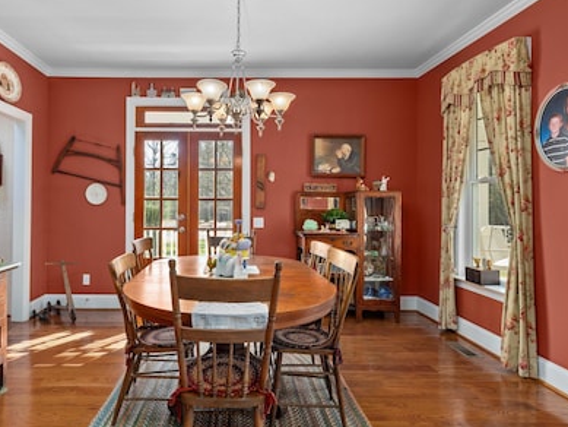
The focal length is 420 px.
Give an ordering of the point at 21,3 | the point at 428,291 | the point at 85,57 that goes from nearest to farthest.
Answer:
1. the point at 21,3
2. the point at 85,57
3. the point at 428,291

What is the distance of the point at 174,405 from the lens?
2159 mm

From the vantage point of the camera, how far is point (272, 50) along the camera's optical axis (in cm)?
434

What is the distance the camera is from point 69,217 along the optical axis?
185 inches

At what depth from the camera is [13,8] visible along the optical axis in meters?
3.17

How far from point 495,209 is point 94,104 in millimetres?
4329

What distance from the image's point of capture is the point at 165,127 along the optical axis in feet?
15.9

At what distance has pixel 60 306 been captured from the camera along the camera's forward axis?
4.63 m

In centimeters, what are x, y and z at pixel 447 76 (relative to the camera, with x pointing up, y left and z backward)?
(136, -159, -446)

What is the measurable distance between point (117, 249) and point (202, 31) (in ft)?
8.54

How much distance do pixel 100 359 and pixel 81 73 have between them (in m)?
3.25

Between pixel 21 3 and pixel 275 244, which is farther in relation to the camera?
pixel 275 244

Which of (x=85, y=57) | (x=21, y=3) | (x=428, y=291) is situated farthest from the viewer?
(x=428, y=291)

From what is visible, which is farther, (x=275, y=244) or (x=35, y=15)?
(x=275, y=244)

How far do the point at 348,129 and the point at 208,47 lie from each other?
1.92 m

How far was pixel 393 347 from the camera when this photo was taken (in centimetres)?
397

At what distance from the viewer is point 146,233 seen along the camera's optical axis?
488 cm

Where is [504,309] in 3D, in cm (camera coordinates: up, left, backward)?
(-74, -168, -358)

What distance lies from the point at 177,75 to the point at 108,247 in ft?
7.16

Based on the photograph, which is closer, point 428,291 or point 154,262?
point 154,262

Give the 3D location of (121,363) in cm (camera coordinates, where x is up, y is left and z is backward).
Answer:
(-118, 129, -322)

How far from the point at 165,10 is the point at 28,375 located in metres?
3.01

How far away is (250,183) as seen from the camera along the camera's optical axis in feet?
16.4
